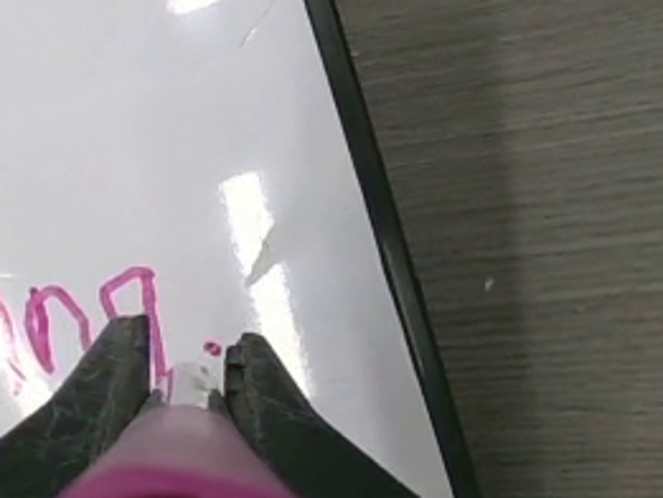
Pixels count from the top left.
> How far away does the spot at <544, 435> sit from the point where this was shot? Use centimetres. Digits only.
28
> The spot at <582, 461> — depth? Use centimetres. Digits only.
27
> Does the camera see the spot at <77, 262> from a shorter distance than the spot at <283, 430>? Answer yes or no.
No.
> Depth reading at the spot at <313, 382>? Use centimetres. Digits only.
23
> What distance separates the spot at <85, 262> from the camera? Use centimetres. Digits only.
23
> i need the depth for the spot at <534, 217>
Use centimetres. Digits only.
30
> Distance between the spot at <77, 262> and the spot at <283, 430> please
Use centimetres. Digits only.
14
